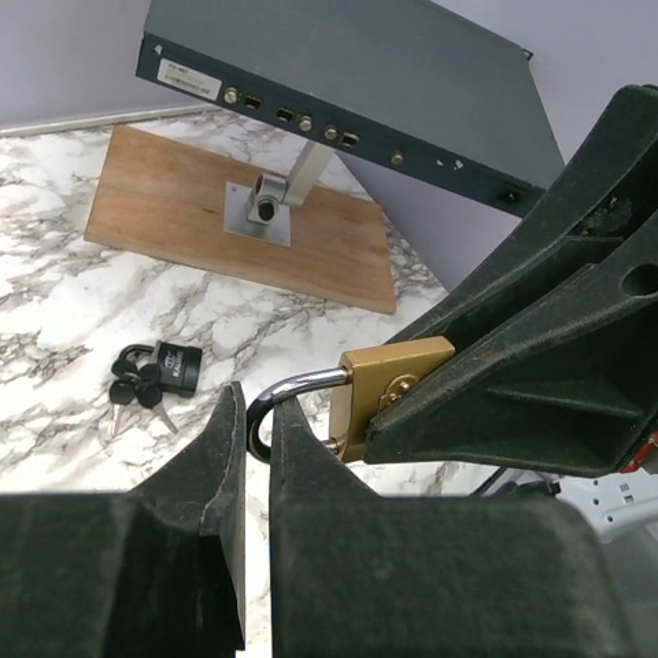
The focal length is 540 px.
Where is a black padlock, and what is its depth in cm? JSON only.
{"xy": [178, 362], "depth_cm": 59.4}
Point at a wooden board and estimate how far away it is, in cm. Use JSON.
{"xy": [158, 206], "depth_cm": 71.9}
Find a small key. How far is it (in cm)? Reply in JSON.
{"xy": [121, 391], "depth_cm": 57.1}
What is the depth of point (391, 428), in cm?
13.9
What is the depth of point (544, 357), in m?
0.14
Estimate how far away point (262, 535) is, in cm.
4.3
